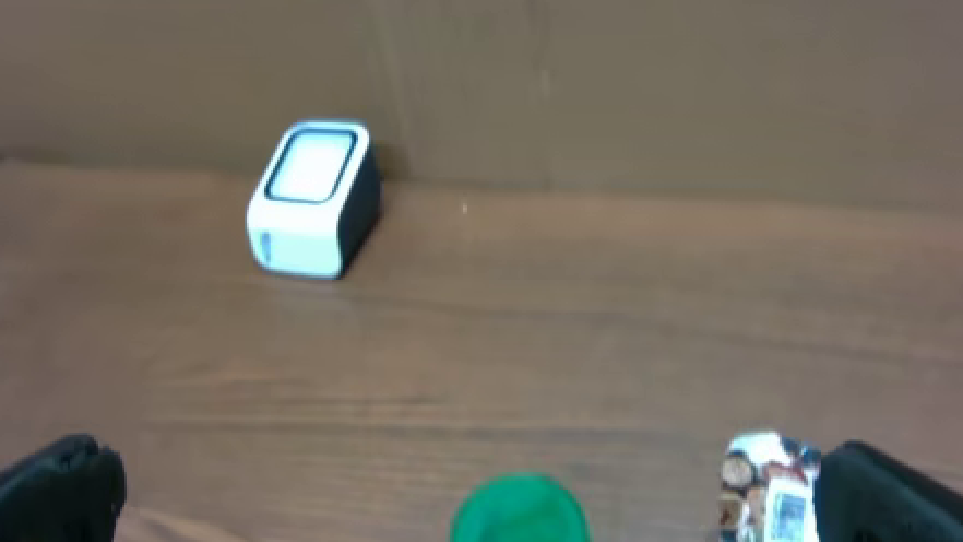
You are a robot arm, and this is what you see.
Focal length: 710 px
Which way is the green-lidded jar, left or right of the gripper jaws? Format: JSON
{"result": "right"}

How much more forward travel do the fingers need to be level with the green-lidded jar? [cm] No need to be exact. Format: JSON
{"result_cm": 16}

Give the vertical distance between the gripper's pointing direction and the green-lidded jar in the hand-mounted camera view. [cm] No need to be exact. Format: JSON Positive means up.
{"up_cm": -20}

